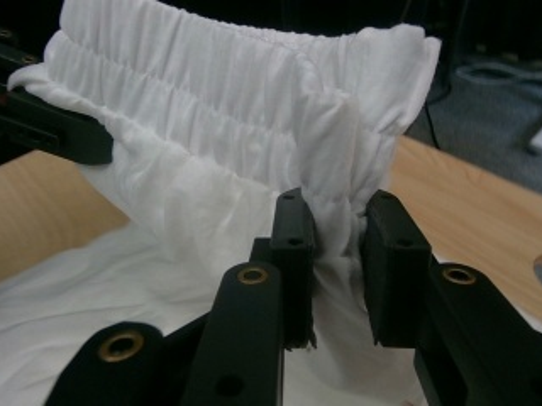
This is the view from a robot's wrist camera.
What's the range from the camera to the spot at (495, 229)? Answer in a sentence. In camera coordinates, the spot at (495, 229) has a depth of 32.8 centimetres.
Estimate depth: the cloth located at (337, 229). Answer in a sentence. The camera is separated from the cloth located at (337, 229) by 9.3 centimetres.
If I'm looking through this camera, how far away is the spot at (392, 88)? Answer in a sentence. The spot at (392, 88) appears at a camera distance of 9.5 centimetres.
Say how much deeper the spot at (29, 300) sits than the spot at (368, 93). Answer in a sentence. The depth gap between the spot at (368, 93) and the farther spot at (29, 300) is 21.4 centimetres.
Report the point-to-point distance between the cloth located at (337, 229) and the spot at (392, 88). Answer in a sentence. Taking depth into account, the cloth located at (337, 229) and the spot at (392, 88) are 4.0 centimetres apart.
